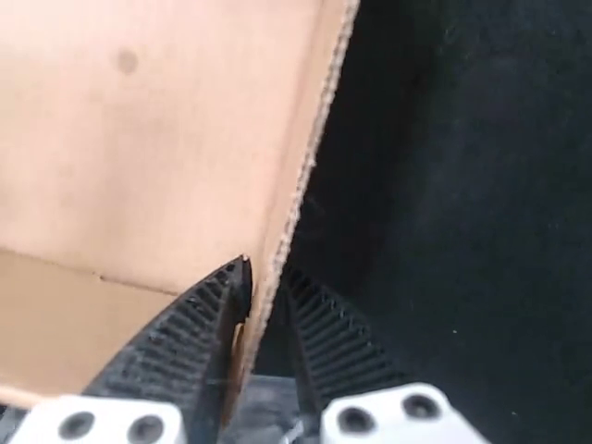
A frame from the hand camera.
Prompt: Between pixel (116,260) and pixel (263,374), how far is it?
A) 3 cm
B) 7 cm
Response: B

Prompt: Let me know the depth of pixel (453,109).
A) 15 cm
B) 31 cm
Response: A

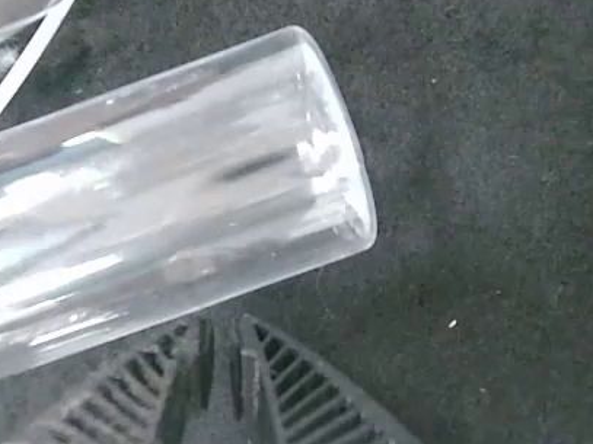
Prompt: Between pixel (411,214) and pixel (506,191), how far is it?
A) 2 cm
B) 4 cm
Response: A

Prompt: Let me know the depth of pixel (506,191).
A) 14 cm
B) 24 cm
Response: A

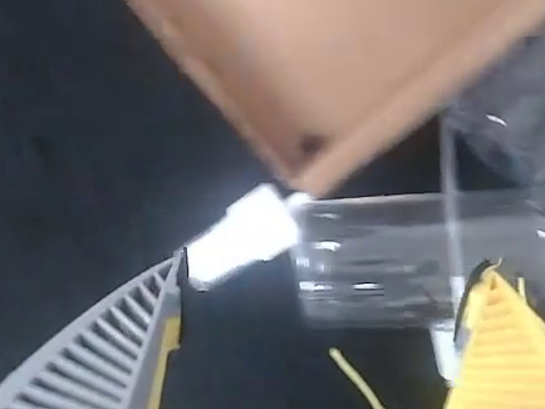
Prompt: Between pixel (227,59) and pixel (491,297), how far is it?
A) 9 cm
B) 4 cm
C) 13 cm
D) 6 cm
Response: C

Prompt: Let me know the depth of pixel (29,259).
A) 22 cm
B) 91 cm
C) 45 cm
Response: A

